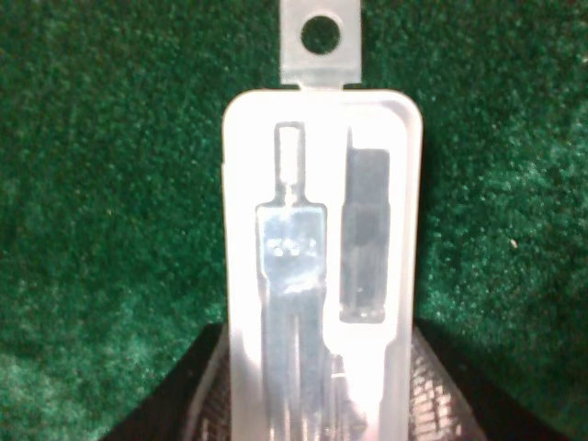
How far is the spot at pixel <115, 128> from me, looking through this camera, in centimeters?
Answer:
13.1 centimeters
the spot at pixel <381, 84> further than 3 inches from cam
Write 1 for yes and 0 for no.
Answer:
1
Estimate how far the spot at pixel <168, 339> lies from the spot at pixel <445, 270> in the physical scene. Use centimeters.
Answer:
7.1 centimeters
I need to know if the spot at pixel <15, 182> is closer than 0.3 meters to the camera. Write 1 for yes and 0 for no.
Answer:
1
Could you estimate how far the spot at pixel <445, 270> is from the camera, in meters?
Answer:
0.133 meters
